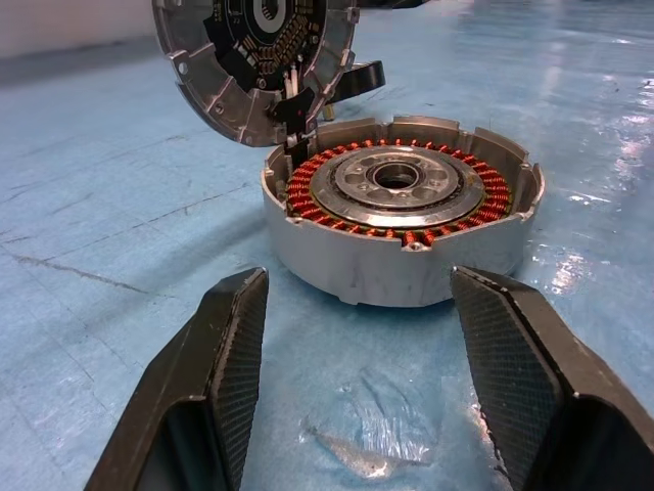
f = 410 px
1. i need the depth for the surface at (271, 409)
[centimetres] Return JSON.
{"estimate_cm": 10.3}
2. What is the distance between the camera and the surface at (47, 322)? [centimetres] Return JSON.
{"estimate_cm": 13.0}
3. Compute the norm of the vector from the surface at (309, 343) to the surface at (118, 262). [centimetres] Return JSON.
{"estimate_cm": 8.7}
